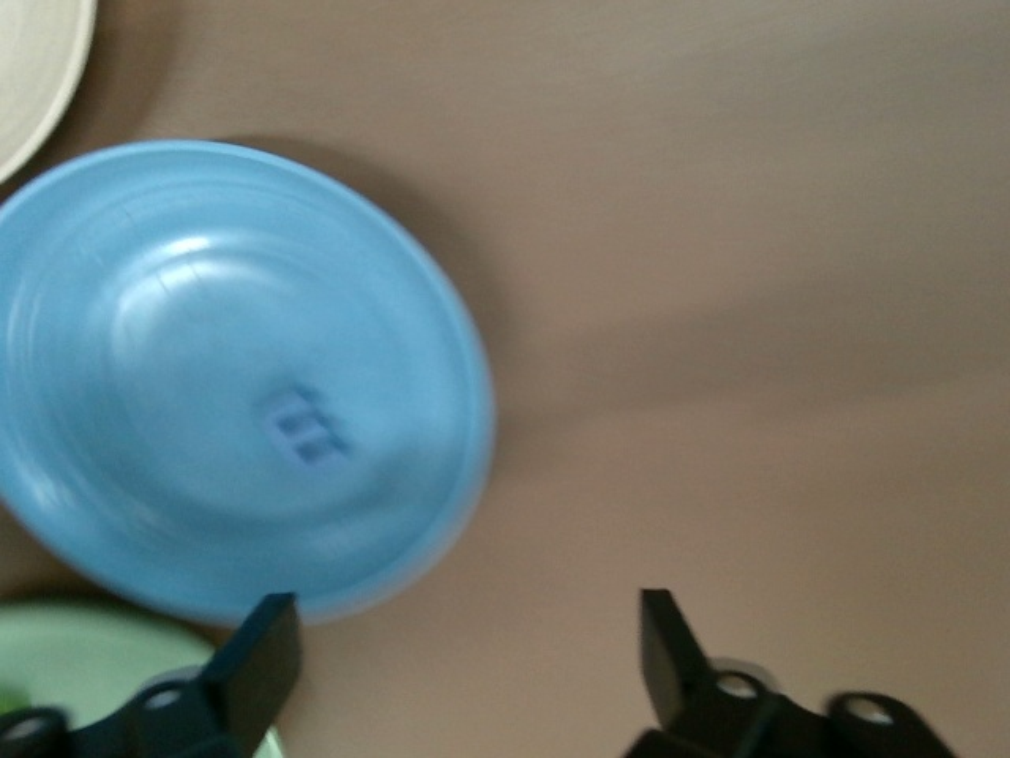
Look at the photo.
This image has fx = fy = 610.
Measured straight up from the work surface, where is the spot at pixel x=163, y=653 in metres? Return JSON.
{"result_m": 0.015}
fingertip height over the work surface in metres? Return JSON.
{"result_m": 0.115}
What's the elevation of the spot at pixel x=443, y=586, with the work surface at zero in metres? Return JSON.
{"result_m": 0.000}
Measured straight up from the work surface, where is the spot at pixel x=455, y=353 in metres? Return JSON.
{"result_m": 0.019}
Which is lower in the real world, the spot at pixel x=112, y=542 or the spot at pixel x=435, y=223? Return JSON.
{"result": "spot at pixel x=435, y=223"}
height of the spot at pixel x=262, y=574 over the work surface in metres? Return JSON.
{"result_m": 0.016}
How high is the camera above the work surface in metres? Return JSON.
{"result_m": 0.244}
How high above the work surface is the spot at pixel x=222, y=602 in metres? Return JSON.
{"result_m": 0.024}
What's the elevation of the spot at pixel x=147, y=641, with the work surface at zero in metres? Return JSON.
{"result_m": 0.017}
